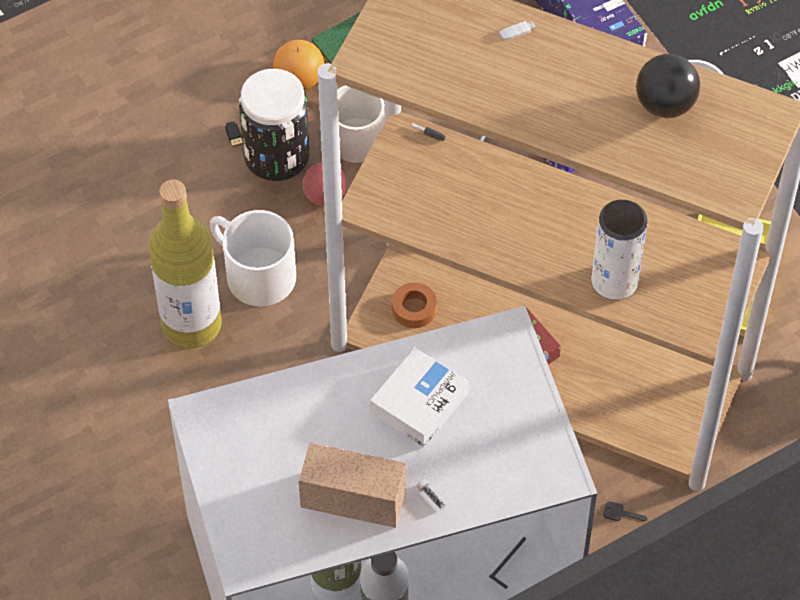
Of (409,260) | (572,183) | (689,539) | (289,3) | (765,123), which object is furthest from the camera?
(289,3)

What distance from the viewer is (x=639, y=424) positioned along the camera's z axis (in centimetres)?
309.0

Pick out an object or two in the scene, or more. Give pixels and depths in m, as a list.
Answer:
- key [619,512]: 3.040 m
- bottle [184,272]: 3.008 m

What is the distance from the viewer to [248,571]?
2.69 metres

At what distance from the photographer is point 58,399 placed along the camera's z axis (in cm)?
312.5

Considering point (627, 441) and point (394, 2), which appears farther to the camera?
point (627, 441)

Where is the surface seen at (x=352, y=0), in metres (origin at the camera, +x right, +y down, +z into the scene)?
(-0.065, -0.408, 3.444)

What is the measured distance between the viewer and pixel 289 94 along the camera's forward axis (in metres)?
3.19

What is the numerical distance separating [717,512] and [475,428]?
410 mm

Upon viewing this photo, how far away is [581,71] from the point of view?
2.67 meters

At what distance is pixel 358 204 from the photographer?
2.92 m

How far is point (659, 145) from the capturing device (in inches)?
103.12

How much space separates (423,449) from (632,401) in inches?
17.10

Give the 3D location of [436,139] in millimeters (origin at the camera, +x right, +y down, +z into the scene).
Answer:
(43, -188, 2962)

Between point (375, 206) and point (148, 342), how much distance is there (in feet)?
1.35

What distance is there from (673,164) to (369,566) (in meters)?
0.60

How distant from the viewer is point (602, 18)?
334.0cm

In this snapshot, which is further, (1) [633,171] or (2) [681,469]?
(2) [681,469]
